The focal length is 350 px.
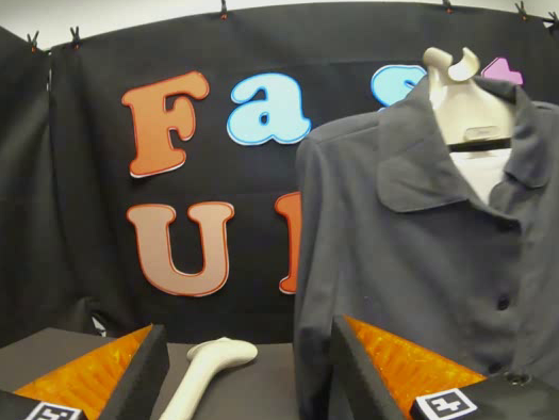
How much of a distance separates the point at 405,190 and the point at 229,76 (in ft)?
2.820

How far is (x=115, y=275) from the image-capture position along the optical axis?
1120 millimetres

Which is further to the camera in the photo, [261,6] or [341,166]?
[261,6]

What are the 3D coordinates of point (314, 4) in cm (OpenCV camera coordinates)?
(14.3, -81.2, 101.8)

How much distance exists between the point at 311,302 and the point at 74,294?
109.6cm

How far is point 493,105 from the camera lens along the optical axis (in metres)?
0.380

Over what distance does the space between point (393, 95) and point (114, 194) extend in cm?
96.4

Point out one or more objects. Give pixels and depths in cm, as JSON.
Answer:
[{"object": "grey shirt", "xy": [460, 242], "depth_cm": 34.3}, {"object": "headless mannequin", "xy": [469, 105], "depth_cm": 38.1}, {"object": "grey cabinet", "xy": [236, 414], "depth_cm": 38.9}]

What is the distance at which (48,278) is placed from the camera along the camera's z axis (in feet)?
3.178

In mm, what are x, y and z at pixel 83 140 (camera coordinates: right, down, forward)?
(-682, -271, 1059)

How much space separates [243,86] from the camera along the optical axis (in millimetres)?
1016

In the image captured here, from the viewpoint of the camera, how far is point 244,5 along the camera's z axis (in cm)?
104.2

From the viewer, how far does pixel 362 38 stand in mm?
998

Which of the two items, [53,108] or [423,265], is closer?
[423,265]

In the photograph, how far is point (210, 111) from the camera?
3.358 feet

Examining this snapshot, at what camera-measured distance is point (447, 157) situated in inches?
13.51

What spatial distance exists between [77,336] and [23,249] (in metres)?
0.463
